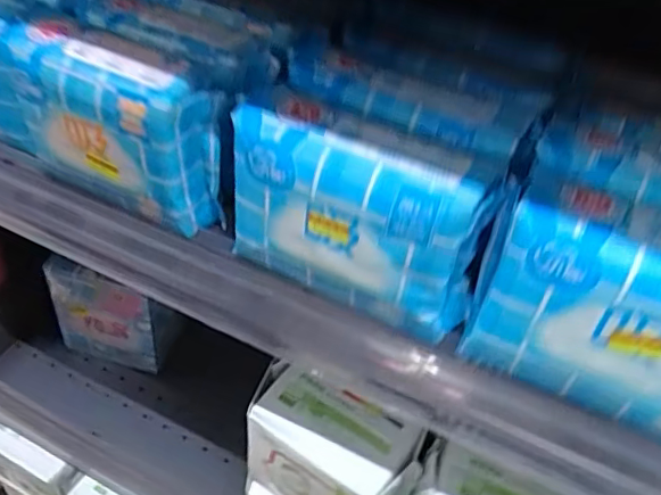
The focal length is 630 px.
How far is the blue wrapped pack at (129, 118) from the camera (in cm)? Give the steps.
Edges: (11, 64), (219, 169)
True span: about 12.9 cm
Span in the image = sqrt((219 - 11)^2 + (169 - 64)^2) = 233 px
Distance = focal length * true span / span in the image = 630 * 12.9 / 233 = 34.9 cm
